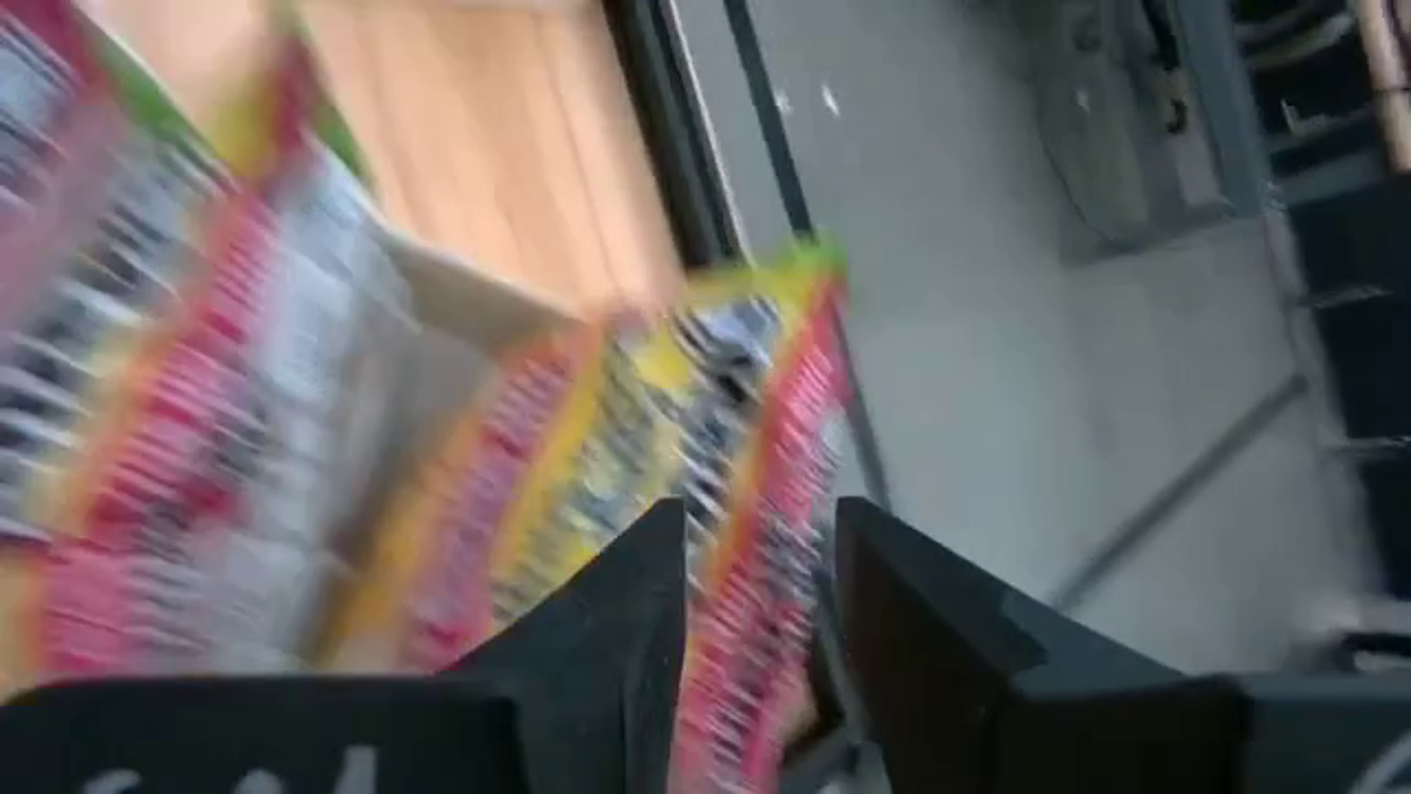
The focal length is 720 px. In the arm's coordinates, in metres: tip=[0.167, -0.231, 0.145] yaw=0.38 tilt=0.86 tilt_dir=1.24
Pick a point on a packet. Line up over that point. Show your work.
Packet: pixel (733, 442)
Going straight down, the gripper lands at: (449, 553)
Offset right in the picture ~ 0.008 m
Offset up in the picture ~ 0.016 m
Picture right, in the arm's axes = (cos(yaw), sin(yaw)) = (cos(0.38), sin(0.38)) = (0.929, 0.371)
Picture up, in the arm's axes = (-sin(yaw), cos(yaw)) = (-0.371, 0.929)
Move = offset right * picture right + offset up * picture up = 0.008 * (0.929, 0.371) + 0.016 * (-0.371, 0.929) = (0.001, 0.018) m
New position = tip + move = (0.167, -0.231) + (0.001, 0.018) = (0.168, -0.213) m
Length of the move = sqrt(0.001**2 + 0.018**2) = 0.018 m
Lined up to begin with (within 0.02 m)? 0.018 < 0.02, so yes
